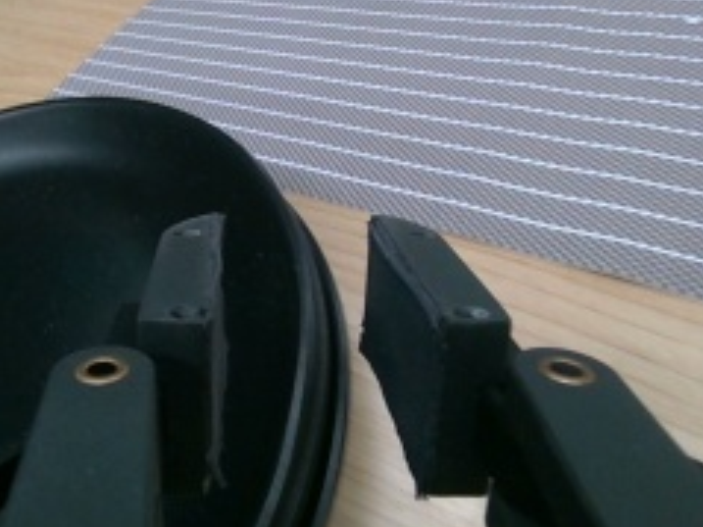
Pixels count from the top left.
How far away from the viewer does the surface at <386, 522> sit? Report lengths in inches. Round it. Tell me briefly. About 6in from the camera.
How far away from the viewer does the surface at <357, 13> sit? Report lengths in inches. Round it. Tell me briefly. About 12in from the camera.
How far away from the viewer does the surface at <675, 416> sit? Report lengths in inches. Round it. Tell me briefly. About 7in from the camera.
